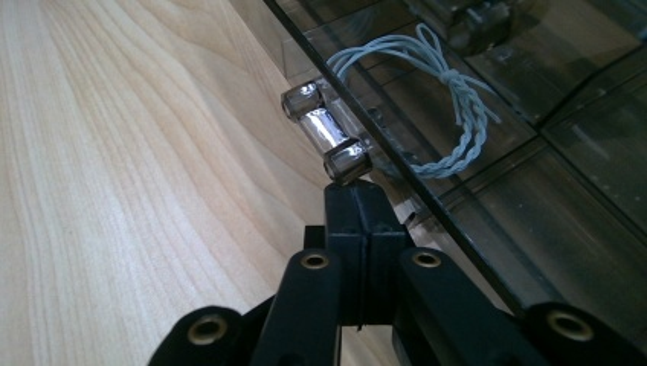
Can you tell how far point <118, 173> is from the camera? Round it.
Approx. 6 in.
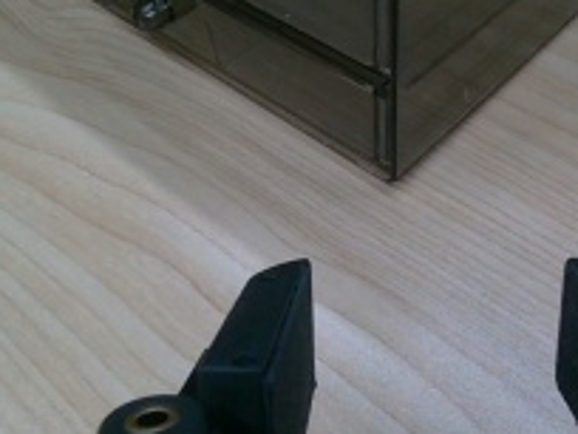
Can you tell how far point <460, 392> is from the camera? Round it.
Approx. 6 in.
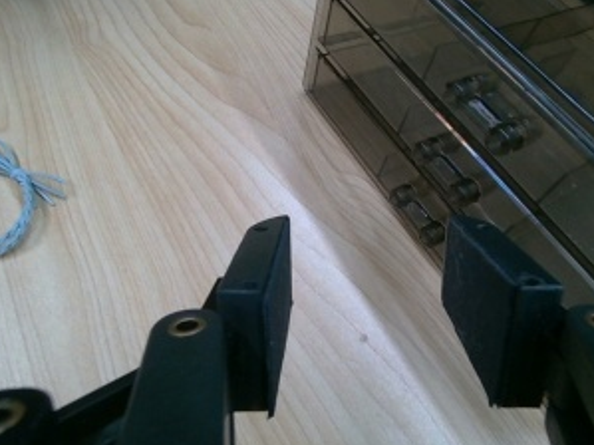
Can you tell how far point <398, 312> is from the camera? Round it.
Approx. 8 in.
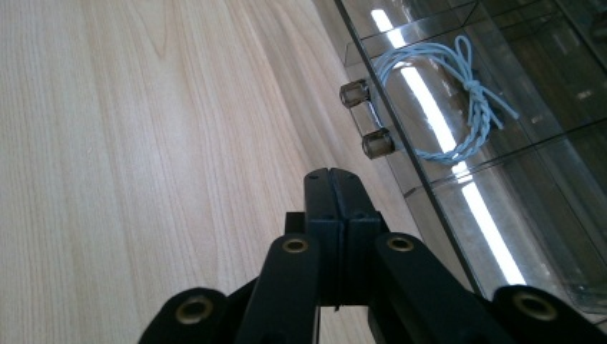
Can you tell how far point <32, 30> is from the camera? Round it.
Approx. 8 in.
